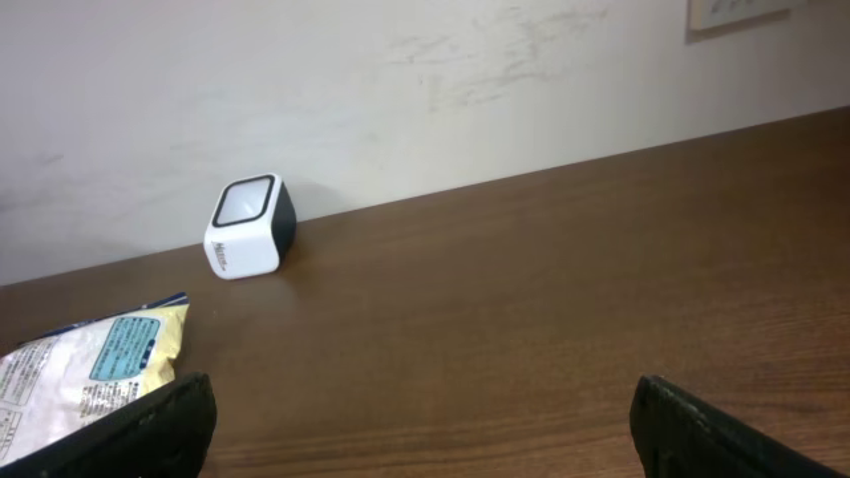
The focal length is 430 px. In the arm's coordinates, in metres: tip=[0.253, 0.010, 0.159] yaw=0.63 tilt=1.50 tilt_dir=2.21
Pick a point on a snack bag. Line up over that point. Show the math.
Snack bag: at (77, 372)
Going straight down, the gripper lands: below the image
Gap right in the image ≈ -0.296 m
Gap up in the image ≈ 0.168 m
Image right, in the arm's axes = (cos(yaw), sin(yaw)) = (cos(0.63), sin(0.63)) = (0.808, 0.589)
Image up, in the arm's axes = (-sin(yaw), cos(yaw)) = (-0.589, 0.808)
Move = gap right × image right + gap up × image up = -0.296 × (0.808, 0.589) + 0.168 × (-0.589, 0.808) = (-0.338, -0.039) m
New position = tip + move = (0.253, 0.010) + (-0.338, -0.039) = (-0.085, -0.029) m
Length of the move = √((-0.338)² + (-0.039)²) = 0.340 m
Already lined up (within 0.02 m)? 0.340 ≥ 0.02, so no
